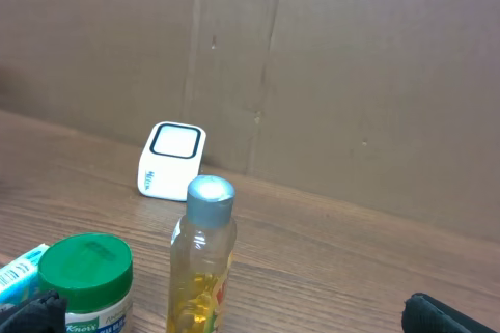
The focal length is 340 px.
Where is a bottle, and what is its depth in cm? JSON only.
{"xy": [205, 231], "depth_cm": 21.7}
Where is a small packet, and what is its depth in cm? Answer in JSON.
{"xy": [9, 285], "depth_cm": 25.9}
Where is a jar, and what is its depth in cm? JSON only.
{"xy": [85, 266], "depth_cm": 24.6}
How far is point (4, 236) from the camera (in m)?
0.385
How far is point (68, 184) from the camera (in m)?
0.515
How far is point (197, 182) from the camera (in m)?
0.215
